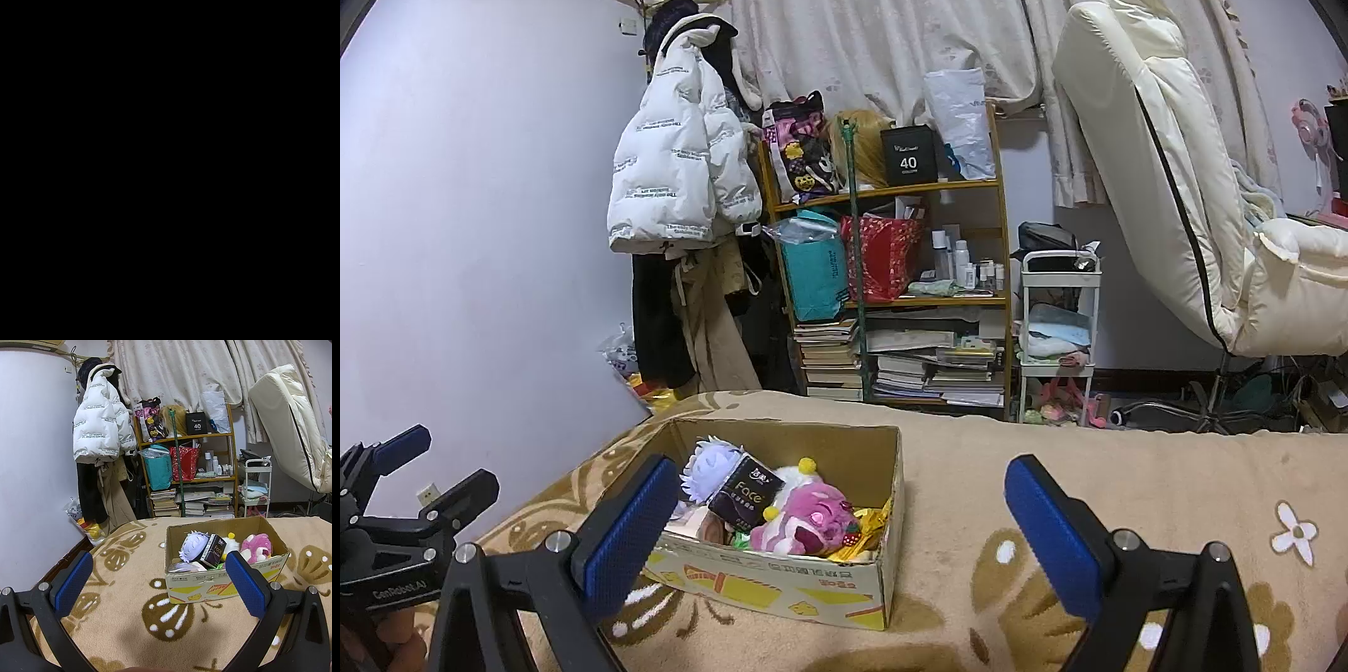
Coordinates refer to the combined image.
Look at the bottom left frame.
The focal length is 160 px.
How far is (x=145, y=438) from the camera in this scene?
1081 millimetres

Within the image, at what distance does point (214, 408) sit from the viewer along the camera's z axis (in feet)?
3.00

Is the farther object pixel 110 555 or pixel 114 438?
pixel 114 438

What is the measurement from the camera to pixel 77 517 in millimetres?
1063

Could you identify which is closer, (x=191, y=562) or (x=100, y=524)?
(x=191, y=562)

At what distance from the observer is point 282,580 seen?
27.0cm

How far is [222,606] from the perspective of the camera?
263mm

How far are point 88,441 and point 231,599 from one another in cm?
91.2

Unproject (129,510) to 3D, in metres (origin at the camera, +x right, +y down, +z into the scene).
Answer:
(-0.287, 0.037, 1.213)

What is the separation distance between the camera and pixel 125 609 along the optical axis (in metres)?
0.28

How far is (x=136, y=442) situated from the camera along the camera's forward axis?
1.05 m

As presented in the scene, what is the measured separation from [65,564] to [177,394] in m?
1.67

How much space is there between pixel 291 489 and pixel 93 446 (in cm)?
172.5

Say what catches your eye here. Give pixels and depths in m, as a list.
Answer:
- pink plush [257,547]: 0.256 m
- fuzzy patterned blanket [121,615]: 0.266 m
- cardboard box [223,584]: 0.249 m

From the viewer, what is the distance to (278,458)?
901 millimetres

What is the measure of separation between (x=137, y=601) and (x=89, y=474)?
950 mm

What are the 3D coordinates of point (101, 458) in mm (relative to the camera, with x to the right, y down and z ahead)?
(-401, -301, 897)

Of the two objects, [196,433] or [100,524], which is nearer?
[196,433]
